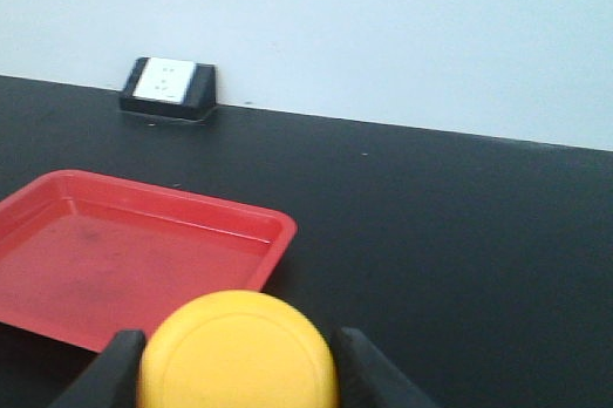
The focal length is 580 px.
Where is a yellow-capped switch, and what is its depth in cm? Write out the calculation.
Pixel: (238, 401)
Opposite edges: (137, 400), (338, 400)
Apparent size = 338 − 137 = 201 px
True size ≈ 3.5 cm
Depth = focal length × true size / apparent size = 580 × 3.5 / 201 = 10.1 cm
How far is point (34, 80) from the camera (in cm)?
113.7
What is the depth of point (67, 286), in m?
0.580
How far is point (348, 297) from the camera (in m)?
0.572
